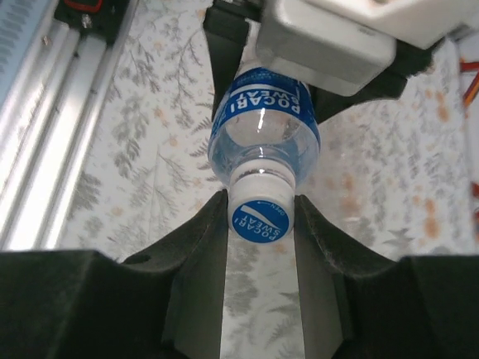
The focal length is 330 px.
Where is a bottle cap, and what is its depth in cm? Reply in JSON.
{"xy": [261, 195], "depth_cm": 13.4}
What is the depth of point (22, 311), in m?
0.031
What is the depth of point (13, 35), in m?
0.361
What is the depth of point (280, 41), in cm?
10.1
